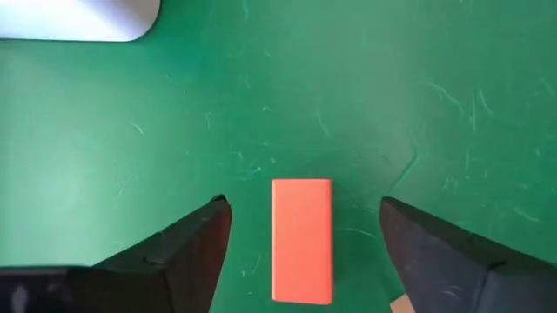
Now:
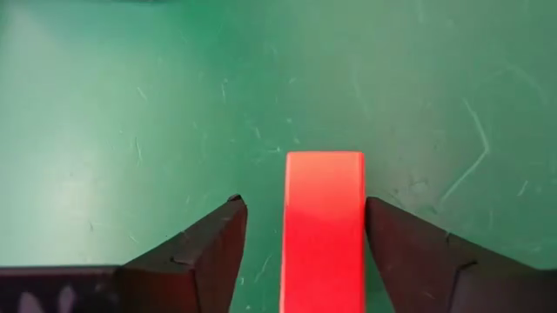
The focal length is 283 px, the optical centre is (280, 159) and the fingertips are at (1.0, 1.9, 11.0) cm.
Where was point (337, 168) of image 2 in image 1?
[312, 190]
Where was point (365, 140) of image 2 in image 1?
[330, 157]
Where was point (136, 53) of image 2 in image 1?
[126, 90]
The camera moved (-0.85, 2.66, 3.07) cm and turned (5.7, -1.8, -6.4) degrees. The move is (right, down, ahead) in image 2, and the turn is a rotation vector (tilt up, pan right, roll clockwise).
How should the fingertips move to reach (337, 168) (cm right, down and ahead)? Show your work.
Match in image 1: (312, 190)
Lens distortion: small
Without the rotation = (312, 190) rotated by (-5.7, 1.8, 6.4) degrees = (316, 223)
Shift in y = 223 − 168 = 55 px
Pixels from centre = 223 − 159 = 64 px
Depth = (focal length × move down − pixels from centre × move ahead) / shift = (283 × 2.66 − 64 × 3.07) / 55 = (752.78 − 196.48) / 55 = 556.3 / 55 = 10.1 cm
Right of the camera = (x − centre x) × depth / focal length = (337 − 280) × 10.1 / 283 = 2.0 cm
Down from the camera = (y − centre y) × depth / focal length = (168 − 159) × 10.1 / 283 = 0.3 cm
Offset = (right, down, depth) − fingertips = (2.0, 0.3, 10.1) − (1.0, 1.9, 11.0) = (1.0, -1.6, -0.9) cm
Is that point where the fingertips would close? maybe
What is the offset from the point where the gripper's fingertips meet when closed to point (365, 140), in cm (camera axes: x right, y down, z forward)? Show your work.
Match in image 1: (330, 157)
Lens distortion: small
Without the rotation = (330, 157) rotated by (-5.7, 1.8, 6.4) degrees = (338, 191)
Shift in y = 191 − 140 = 51 px
Pixels from centre = 191 − 159 = 32 px
Depth = (focal length × move down − pixels from centre × move ahead) / shift = (283 × 2.66 − 32 × 3.07) / 51 = (752.78 − 98.24) / 51 = 654.54 / 51 = 12.8 cm
Right of the camera = (x − centre x) × depth / focal length = (365 − 280) × 12.8 / 283 = 3.8 cm
Down from the camera = (y − centre y) × depth / focal length = (140 − 159) × 12.8 / 283 = -0.9 cm
Offset = (right, down, depth) − fingertips = (3.8, -0.9, 12.8) − (1.0, 1.9, 11.0) = (2.8, -2.8, 1.8) cm
Is that point where the fingertips would close? no
